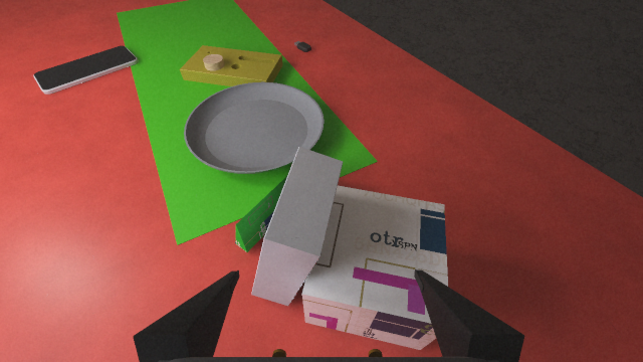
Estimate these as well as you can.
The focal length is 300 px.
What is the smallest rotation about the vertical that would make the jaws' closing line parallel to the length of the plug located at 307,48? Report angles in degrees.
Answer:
46°.
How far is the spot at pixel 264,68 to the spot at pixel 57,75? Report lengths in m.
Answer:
0.360 m.
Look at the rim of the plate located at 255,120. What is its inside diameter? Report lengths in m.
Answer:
0.191 m.
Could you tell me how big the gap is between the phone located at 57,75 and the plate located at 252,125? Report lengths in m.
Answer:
0.217 m.
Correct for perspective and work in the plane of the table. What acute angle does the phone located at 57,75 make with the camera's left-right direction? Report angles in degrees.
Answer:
43°.
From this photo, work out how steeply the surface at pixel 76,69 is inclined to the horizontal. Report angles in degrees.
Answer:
0°.
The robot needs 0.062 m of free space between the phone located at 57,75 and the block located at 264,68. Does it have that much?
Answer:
Yes.
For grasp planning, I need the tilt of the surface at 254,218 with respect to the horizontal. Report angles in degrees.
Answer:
90°.
